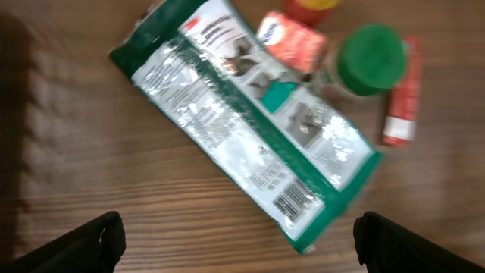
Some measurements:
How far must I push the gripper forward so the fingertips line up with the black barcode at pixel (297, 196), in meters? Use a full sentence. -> Looking down the gripper's axis, the fingertips are behind the black barcode at pixel (297, 196) by 0.126 m.
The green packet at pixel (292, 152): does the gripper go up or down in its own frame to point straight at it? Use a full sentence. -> In gripper coordinates, pointing straight at the green packet at pixel (292, 152) requires the gripper to move down.
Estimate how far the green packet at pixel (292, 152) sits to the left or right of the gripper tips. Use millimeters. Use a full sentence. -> Laterally, the green packet at pixel (292, 152) lies away from the gripper tips by 49 mm right.
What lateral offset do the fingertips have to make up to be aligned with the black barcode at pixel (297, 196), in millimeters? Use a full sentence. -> The arm's lateral step to align the jaws with the black barcode at pixel (297, 196) is 55 mm right.
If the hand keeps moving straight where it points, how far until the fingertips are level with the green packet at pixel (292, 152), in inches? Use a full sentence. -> Along the tool axis, the green packet at pixel (292, 152) sits beyond the tool tip by 5.7 in.
